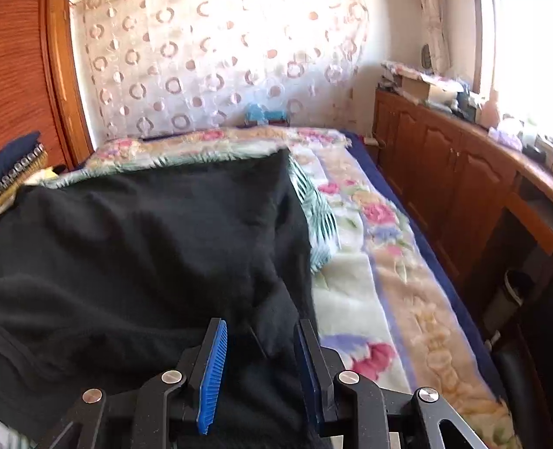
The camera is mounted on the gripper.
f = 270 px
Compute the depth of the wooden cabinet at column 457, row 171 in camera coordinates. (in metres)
Around 1.10 m.
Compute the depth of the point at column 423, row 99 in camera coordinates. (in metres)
Around 1.33 m.
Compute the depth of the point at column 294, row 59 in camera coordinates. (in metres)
Around 1.78 m.
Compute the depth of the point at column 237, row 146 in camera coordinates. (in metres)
Around 1.26 m.
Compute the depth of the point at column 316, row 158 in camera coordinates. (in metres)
Around 1.15 m.
